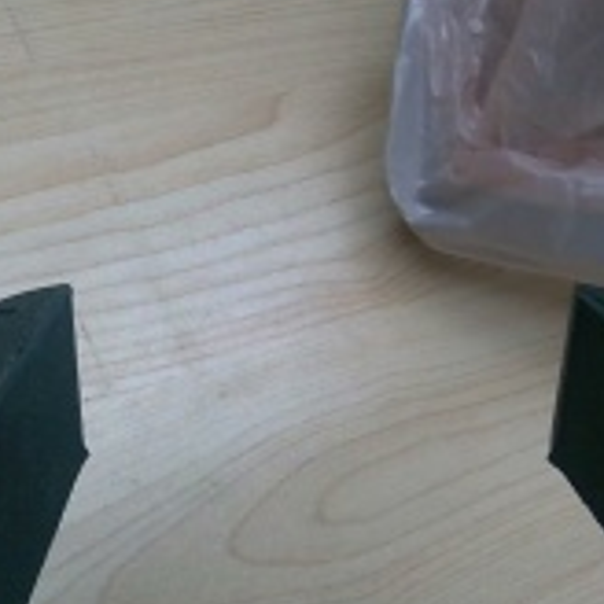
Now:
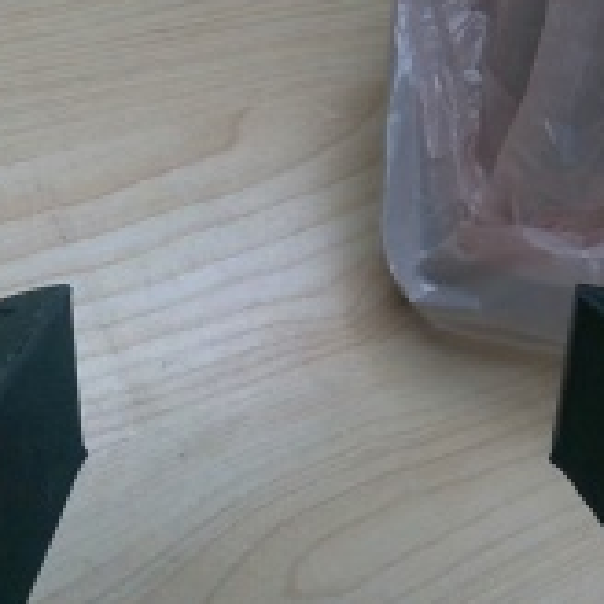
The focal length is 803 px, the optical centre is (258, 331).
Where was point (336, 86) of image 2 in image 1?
[369, 74]
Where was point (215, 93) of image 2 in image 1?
[256, 77]
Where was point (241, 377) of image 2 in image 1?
[277, 328]
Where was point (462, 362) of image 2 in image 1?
[481, 325]
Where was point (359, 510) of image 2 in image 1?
[383, 449]
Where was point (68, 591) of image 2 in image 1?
[118, 506]
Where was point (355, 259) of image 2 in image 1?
[383, 229]
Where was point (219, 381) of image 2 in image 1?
[256, 331]
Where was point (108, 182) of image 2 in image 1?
[157, 152]
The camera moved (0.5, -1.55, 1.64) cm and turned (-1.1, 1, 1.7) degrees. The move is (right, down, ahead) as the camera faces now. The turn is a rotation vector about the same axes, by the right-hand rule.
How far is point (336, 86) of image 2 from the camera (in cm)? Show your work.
In image 1: (369, 74)
Lens distortion: small
Corrected for the turn = (369, 74) rotated by (1.1, -1, -1.7) degrees = (347, 54)
Parallax in y = 54 − 86 = -32 px
Pixels from centre = 54 − 331 = -277 px
Depth = (focal length × move down − pixels from centre × move ahead) ÷ parallax = (803 × (-1.55) − (-277) × 1.64) ÷ (-32) = (-1244.65 − (-454.28)) ÷ (-32) = -790.37 ÷ (-32) = 24.7 cm
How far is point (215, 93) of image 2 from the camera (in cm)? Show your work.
In image 1: (256, 77)
Lens distortion: small
Corrected for the turn = (256, 77) rotated by (1.1, -1, -1.7) degrees = (234, 60)
Parallax in y = 60 − 93 = -33 px
Pixels from centre = 60 − 331 = -271 px
Depth = (focal length × move down − pixels from centre × move ahead) ÷ parallax = (803 × (-1.55) − (-271) × 1.64) ÷ (-33) = (-1244.65 − (-444.44)) ÷ (-33) = -800.21 ÷ (-33) = 24.2 cm
